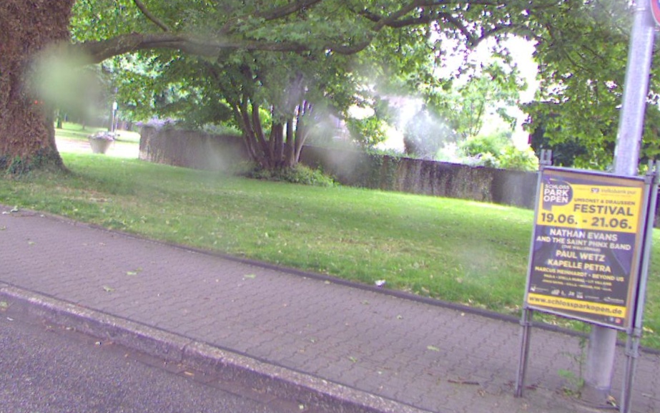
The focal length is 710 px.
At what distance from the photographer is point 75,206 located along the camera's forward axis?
10.5m

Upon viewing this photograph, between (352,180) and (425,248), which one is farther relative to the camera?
(352,180)

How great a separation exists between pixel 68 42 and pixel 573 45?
978cm

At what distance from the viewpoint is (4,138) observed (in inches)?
502

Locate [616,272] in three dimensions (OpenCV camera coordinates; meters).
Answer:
(1.75, 0.38, 4.65)

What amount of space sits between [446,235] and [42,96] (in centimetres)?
804

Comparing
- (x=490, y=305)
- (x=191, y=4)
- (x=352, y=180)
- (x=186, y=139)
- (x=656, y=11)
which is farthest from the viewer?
(x=186, y=139)

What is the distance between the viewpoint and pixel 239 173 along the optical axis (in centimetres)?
2594

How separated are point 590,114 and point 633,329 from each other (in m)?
15.1

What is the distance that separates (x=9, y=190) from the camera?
438 inches

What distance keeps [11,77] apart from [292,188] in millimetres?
10959

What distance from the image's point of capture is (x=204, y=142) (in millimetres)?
28838

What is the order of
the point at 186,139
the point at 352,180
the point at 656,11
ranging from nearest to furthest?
the point at 656,11, the point at 352,180, the point at 186,139

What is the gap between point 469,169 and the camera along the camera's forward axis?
85.3 feet

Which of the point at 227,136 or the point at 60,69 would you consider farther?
the point at 227,136

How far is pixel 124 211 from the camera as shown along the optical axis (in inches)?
414

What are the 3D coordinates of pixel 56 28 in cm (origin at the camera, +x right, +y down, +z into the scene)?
(-528, -329, 1292)

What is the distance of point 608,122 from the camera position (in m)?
16.9

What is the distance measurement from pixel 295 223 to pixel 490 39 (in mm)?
7150

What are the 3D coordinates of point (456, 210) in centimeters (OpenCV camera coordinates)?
(336, 9, 1980)

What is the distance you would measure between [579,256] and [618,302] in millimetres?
345

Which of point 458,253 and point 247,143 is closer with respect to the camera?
point 458,253

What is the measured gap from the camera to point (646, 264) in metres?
4.59
